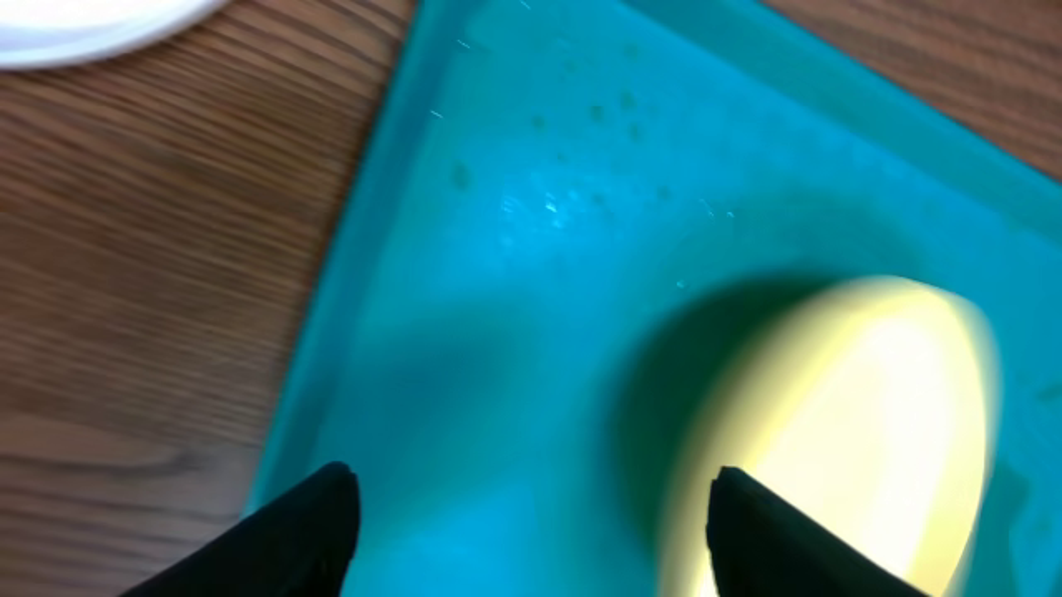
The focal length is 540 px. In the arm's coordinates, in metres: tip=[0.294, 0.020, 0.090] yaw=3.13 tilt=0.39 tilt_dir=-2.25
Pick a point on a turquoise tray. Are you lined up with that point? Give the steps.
Turquoise tray: at (647, 166)
Going straight down, the gripper lands at: (462, 355)
Offset right in the picture ≈ 0.067 m
Offset up in the picture ≈ 0.066 m
Picture right, in the arm's axes = (cos(yaw), sin(yaw)) = (cos(3.13), sin(3.13)) = (-1.000, 0.012)
Picture up, in the arm's axes = (-sin(yaw), cos(yaw)) = (-0.012, -1.000)
Move = offset right × picture right + offset up × picture up = 0.067 × (-1.000, 0.012) + 0.066 × (-0.012, -1.000) = (-0.068, -0.065) m
New position = tip + move = (0.294, 0.020) + (-0.068, -0.065) = (0.226, -0.045) m
Distance to move = √((-0.068)² + (-0.065)²) = 0.094 m
Lined up (within 0.02 m)? 0.094 ≥ 0.02, so no
